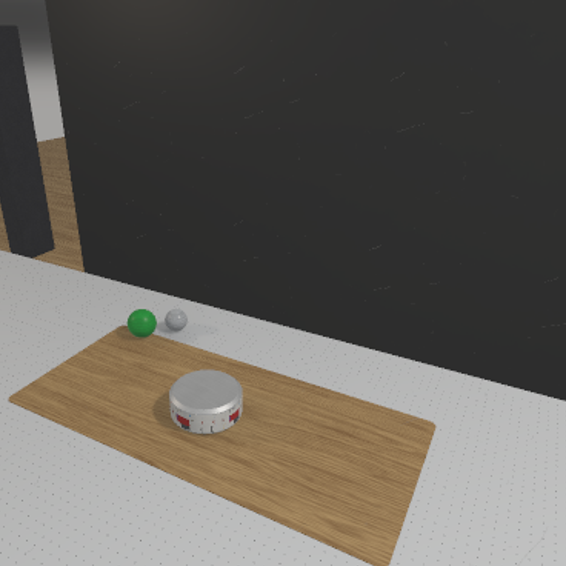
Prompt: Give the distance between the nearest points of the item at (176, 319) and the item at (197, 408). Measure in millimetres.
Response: ~147 millimeters

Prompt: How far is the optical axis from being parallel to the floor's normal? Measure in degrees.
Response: ~65 degrees

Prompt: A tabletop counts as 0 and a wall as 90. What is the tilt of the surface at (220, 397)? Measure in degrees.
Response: ~1 degree

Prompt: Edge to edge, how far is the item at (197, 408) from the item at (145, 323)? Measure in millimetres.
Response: ~143 millimeters

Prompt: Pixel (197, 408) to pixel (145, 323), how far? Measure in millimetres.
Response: ~217 millimeters

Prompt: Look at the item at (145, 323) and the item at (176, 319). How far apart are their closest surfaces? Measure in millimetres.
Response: ~14 millimeters

